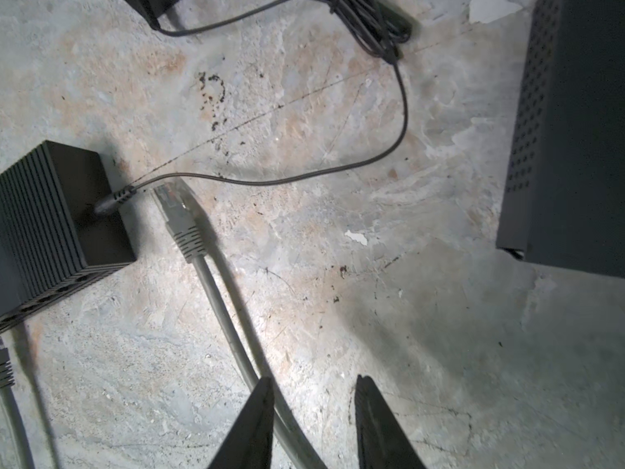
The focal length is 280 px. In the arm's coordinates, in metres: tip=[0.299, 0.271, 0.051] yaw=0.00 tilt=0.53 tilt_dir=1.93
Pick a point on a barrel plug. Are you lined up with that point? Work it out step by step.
Barrel plug: pixel (116, 198)
Spot straight below the gripper: (329, 343)
Error right in the picture ≈ -0.108 m
Error up in the picture ≈ 0.068 m
Picture right, in the arm's axes = (cos(yaw), sin(yaw)) = (cos(0.00), sin(0.00)) = (1.000, 0.000)
Picture up, in the arm's axes = (-sin(yaw), cos(yaw)) = (0.000, 1.000)
Move = error right * picture right + error up * picture up = -0.108 * (1.000, 0.000) + 0.068 * (0.000, 1.000) = (-0.108, 0.068) m
Target = tip + move = (0.299, 0.271) + (-0.108, 0.068) = (0.191, 0.339) m
Distance to move = sqrt((-0.108)^2 + 0.068^2) = 0.128 m
Lined up (within 0.02 m)? 0.128 >= 0.02, so no
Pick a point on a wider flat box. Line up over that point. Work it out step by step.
Wider flat box: pixel (609, 130)
Spot straight below the gripper: (329, 343)
Error right in the picture ≈ 0.100 m
Error up in the picture ≈ 0.082 m
Picture right, in the arm's axes = (cos(yaw), sin(yaw)) = (cos(0.00), sin(0.00)) = (1.000, 0.000)
Picture up, in the arm's axes = (-sin(yaw), cos(yaw)) = (0.000, 1.000)
Move = error right * picture right + error up * picture up = 0.100 * (1.000, 0.000) + 0.082 * (0.000, 1.000) = (0.100, 0.082) m
Target = tip + move = (0.299, 0.271) + (0.100, 0.082) = (0.399, 0.353) m
Distance to move = sqrt(0.100^2 + 0.082^2) = 0.129 m
Lined up before the move (within 0.02 m)? 0.129 >= 0.02, so no
